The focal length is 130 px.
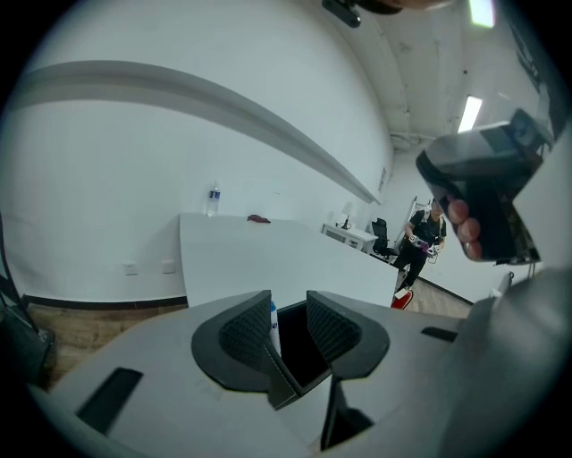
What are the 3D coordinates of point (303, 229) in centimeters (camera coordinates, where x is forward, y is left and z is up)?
(100.9, -12.7, -1.3)

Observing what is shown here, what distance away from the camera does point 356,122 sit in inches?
44.92

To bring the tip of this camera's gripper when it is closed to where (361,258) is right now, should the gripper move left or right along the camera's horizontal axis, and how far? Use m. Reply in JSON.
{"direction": "right", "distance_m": 0.417}

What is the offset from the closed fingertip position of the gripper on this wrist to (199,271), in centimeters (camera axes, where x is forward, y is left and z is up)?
(19.6, 23.3, -6.0)

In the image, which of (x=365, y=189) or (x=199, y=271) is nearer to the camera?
(x=199, y=271)

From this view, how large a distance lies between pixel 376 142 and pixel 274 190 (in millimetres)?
1881

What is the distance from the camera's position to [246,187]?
0.840 m

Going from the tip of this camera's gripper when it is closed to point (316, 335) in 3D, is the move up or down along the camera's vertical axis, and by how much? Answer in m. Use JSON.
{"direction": "down", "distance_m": 0.032}

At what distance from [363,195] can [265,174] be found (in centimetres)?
191.5

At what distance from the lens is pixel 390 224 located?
275.2cm

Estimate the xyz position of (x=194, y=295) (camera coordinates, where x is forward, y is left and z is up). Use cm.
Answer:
(23.2, 19.2, -14.2)

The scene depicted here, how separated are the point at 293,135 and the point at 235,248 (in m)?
0.855

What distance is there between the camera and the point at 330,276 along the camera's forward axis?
0.452 metres

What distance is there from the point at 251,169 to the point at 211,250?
607mm

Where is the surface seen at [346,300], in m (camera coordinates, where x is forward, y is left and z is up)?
(0.087, -0.044, -0.053)

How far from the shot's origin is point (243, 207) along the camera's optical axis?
2.883 ft

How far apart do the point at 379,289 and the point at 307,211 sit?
0.979 metres

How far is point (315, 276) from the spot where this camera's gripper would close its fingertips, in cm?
35.0

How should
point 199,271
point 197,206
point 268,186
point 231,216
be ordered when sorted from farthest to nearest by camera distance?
point 268,186 > point 231,216 > point 197,206 > point 199,271

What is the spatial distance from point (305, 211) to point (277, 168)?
1.688 feet

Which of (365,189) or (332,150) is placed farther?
(365,189)

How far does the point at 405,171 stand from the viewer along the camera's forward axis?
2414 millimetres

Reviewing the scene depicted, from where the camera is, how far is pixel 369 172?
5.662ft

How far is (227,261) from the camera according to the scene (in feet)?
1.265

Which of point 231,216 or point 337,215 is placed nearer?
point 231,216

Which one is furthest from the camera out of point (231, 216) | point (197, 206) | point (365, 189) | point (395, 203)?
point (395, 203)

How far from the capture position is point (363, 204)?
2.245 metres
